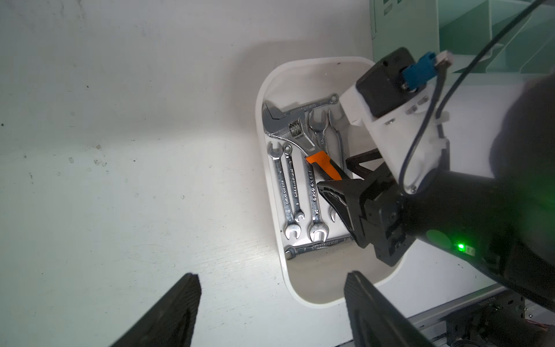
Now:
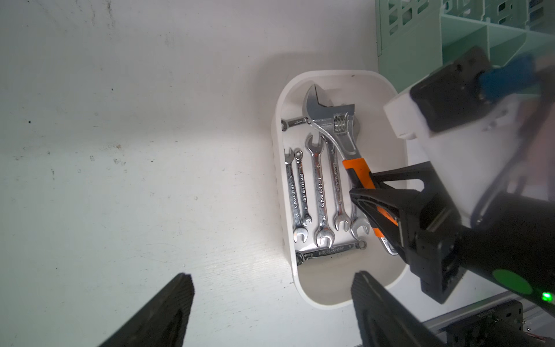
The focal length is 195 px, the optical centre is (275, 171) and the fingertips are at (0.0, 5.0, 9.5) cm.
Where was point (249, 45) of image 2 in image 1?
[230, 34]
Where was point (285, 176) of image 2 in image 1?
[272, 173]
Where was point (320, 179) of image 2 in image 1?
[310, 173]
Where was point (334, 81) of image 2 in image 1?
[319, 69]
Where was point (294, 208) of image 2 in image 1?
[285, 204]
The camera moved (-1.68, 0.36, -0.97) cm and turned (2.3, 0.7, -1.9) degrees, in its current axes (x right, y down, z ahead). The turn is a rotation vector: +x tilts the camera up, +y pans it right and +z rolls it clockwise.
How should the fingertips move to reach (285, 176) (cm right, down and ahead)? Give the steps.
Match in image 1: (272, 173)
Lens distortion: small
Corrected for the turn = (272, 173) rotated by (-2.3, -0.7, 1.9) degrees = (269, 181)
Shift in x = 269 − 285 = -16 px
Pixels from centre = 269 − 275 = -6 px
Depth = (focal length × move right − pixels from centre × move ahead) ÷ shift = (195 × (-1.68) − (-6) × (-0.97)) ÷ (-16) = (-327.6 − 5.82) ÷ (-16) = -333.42 ÷ (-16) = 20.8 cm
Right of the camera = (x − centre x) × depth ÷ focal length = (285 − 275) × 20.8 ÷ 195 = 1.1 cm
Down from the camera = (y − centre y) × depth ÷ focal length = (176 − 171) × 20.8 ÷ 195 = 0.5 cm
From the fingertips = (right, down, depth) − fingertips = (1.1, 0.5, 20.8) − (0.0, 5.0, 9.5) = (1.1, -4.5, 11.3) cm
If I closed now, would that point be between the fingertips? no
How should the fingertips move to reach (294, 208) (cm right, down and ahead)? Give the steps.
Match in image 1: (285, 204)
Lens distortion: small, but non-square pixels can throw off triangulation
Depth ≈ 27.0 cm
Right of the camera ≈ 2.6 cm
Down from the camera ≈ 4.8 cm
From the fingertips = (right, down, depth) − fingertips = (2.6, 4.8, 27.0) − (0.0, 5.0, 9.5) = (2.6, -0.2, 17.5) cm
If I closed now, would that point be between the fingertips? no
